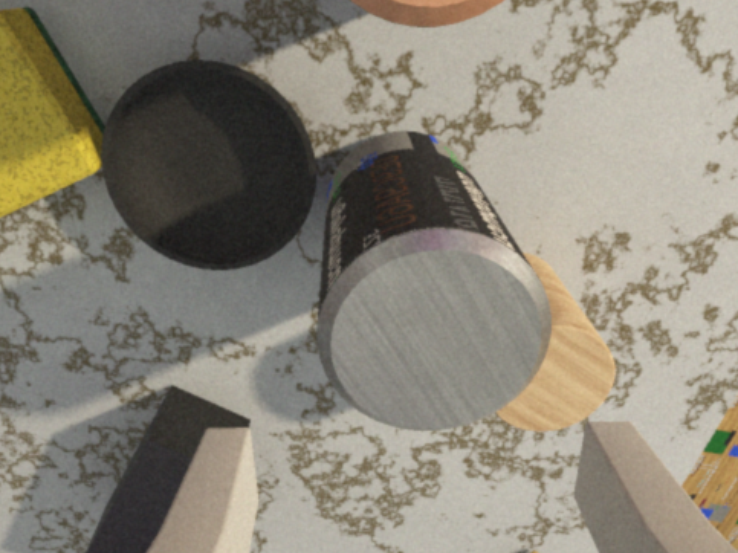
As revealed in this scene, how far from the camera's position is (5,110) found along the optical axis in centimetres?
23.1

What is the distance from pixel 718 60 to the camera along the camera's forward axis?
263 mm

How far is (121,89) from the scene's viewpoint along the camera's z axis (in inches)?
10.16

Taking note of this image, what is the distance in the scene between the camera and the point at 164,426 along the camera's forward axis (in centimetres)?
29.4

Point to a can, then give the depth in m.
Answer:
[424,289], 0.166 m

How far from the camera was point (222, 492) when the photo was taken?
0.319 ft

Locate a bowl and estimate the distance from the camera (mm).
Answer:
(208,165), 269 mm

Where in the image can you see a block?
[153, 481]

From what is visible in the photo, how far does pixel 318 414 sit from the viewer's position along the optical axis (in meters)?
0.333

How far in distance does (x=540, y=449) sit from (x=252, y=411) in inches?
6.29

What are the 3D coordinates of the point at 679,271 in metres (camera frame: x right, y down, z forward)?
(0.147, -0.002, 0.304)

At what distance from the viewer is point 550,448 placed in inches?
13.72

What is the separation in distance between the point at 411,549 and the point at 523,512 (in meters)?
0.071

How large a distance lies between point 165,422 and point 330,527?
0.433 feet

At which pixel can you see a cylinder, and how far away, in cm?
(566,365), 24.0 cm

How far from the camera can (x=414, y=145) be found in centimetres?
24.3

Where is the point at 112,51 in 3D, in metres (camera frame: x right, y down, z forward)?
(-0.104, -0.091, 0.252)
